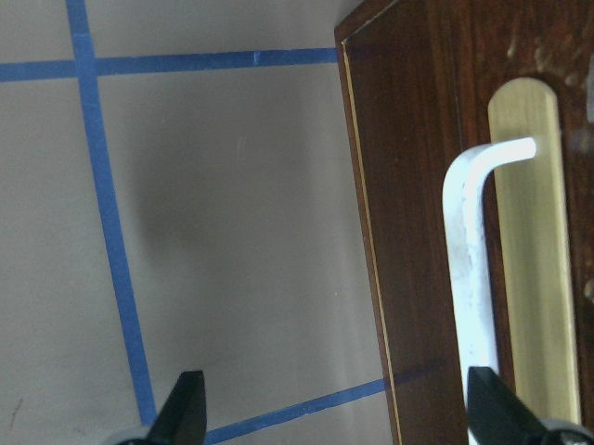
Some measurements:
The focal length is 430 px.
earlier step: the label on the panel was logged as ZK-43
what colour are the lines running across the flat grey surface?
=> they're blue.
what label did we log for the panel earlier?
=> ZK-43
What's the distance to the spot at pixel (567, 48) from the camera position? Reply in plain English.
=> The distance between the lens and the spot at pixel (567, 48) is 13.6 cm.
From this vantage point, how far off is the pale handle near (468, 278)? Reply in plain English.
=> The pale handle near (468, 278) sits 15.1 cm from the camera.
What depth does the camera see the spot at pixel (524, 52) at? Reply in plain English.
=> The range from the camera to the spot at pixel (524, 52) is 15.1 cm.
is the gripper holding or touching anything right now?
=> it's not clearly gripping anything, though one dark fingertip overlaps the handle in view and i can't tell if they're touching.
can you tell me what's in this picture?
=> it's a close view of a dark brown wooden panel with a pale curved handle on a cream backing plate, next to a greyish surface marked with blue lines, with dark gripper tips at the bottom edge.
